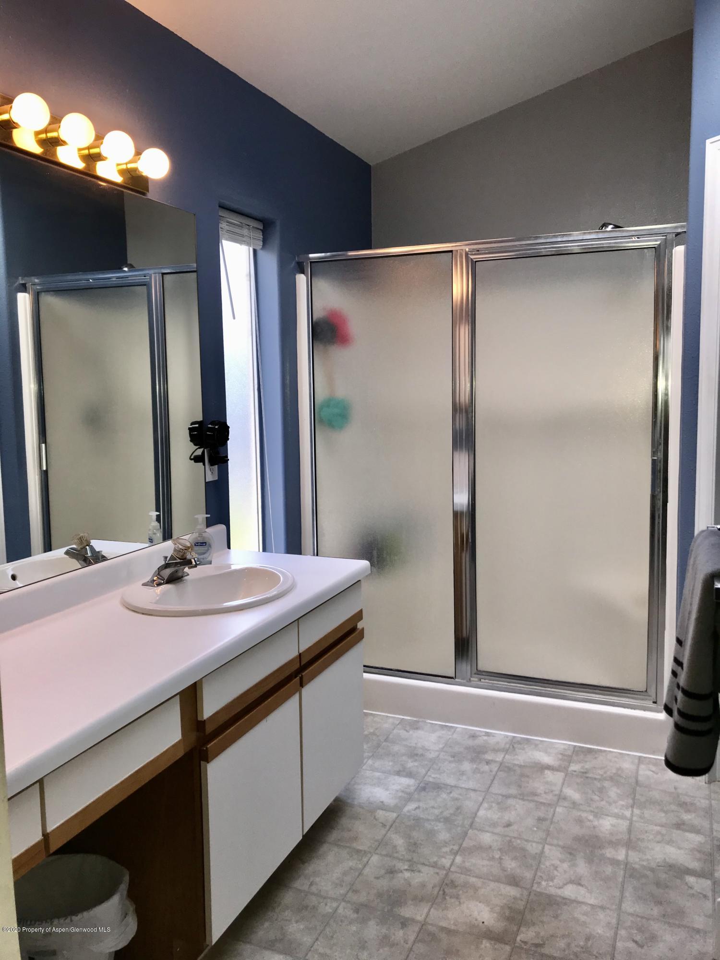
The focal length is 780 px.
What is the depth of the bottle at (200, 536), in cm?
259.5
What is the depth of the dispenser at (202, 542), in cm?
259.5
